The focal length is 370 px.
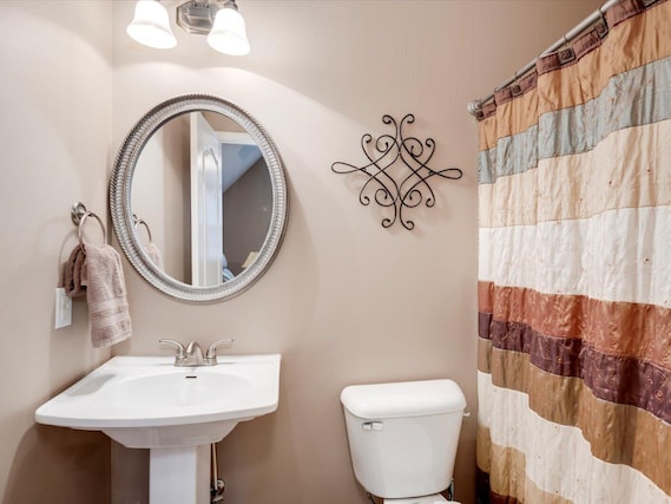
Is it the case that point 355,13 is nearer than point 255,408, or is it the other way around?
point 255,408

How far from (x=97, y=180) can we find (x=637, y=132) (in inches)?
67.1

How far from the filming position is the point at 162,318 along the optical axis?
1.51 metres

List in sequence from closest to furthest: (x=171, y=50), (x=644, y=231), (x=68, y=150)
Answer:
(x=644, y=231), (x=68, y=150), (x=171, y=50)

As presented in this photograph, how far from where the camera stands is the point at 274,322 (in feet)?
5.03

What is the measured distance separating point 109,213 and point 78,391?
26.3 inches

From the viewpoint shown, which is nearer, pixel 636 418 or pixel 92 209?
pixel 636 418

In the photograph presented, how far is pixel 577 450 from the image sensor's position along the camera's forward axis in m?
1.02

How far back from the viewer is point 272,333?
153 cm

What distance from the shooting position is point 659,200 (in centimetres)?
79

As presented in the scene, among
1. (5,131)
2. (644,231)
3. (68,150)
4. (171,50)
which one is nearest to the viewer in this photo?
(644,231)

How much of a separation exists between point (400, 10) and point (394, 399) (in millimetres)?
1616

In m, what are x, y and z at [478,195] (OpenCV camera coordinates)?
(0.64, -0.25, 1.61)

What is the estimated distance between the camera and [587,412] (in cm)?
96

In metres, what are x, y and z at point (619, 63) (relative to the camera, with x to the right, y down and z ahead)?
(0.69, -0.46, 0.87)

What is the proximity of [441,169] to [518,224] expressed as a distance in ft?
1.46

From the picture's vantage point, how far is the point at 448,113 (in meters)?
1.60

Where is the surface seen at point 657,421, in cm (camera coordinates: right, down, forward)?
(73, 38, 80)

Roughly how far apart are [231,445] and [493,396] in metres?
1.08

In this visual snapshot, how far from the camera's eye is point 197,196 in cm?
153

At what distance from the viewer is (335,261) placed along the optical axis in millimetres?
1555

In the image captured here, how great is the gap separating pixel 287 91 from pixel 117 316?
107 centimetres
